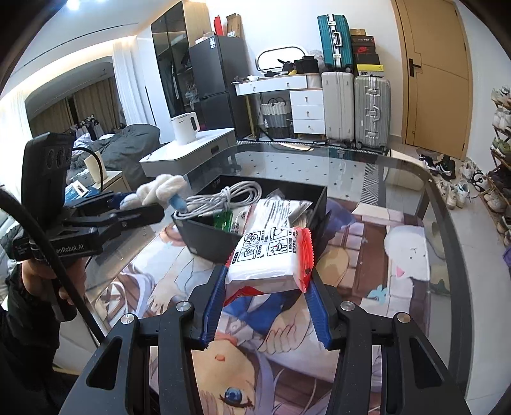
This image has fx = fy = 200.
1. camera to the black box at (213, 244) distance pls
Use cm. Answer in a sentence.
It's about 23.0 cm away.
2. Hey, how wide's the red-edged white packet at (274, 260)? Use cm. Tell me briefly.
Just about 5.2 cm.
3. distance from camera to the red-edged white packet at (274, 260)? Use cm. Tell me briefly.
Estimated at 11.3 cm.
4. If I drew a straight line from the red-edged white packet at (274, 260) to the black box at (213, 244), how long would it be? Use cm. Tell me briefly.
Straight line: 13.5 cm.
